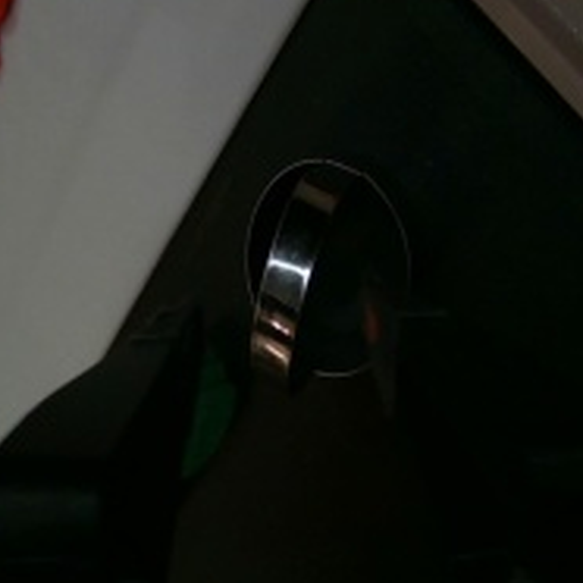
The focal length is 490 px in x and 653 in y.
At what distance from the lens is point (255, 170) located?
199 millimetres

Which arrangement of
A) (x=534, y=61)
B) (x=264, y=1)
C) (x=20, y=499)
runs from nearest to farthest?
(x=20, y=499) < (x=534, y=61) < (x=264, y=1)

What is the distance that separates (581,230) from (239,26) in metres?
0.133

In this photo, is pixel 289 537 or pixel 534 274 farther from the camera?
pixel 289 537

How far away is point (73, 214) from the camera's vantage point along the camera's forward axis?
23.6 cm

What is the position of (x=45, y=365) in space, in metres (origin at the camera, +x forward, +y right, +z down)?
(0.261, -0.134, 0.030)

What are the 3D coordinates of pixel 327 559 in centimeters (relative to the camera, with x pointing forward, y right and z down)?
(21.9, 1.5, 8.7)

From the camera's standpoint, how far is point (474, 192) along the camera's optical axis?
0.172 meters

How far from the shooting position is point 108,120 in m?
0.220

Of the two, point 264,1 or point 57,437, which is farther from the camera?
point 264,1

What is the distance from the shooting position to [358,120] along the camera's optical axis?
0.181 metres

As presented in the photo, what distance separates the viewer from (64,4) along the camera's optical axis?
217mm

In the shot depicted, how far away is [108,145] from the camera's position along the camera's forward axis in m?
0.222

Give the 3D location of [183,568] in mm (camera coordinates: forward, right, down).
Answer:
(250, -55, 104)

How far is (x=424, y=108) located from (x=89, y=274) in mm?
167

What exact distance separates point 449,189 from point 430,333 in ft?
0.252

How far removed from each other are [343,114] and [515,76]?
5.8 centimetres

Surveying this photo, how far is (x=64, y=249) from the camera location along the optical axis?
242mm

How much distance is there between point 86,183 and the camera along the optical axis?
0.755 ft

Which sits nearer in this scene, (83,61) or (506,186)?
(506,186)

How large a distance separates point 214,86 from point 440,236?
0.326 feet

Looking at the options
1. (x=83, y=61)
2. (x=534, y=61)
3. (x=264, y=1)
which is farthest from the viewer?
(x=83, y=61)

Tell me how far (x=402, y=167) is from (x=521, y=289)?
51mm
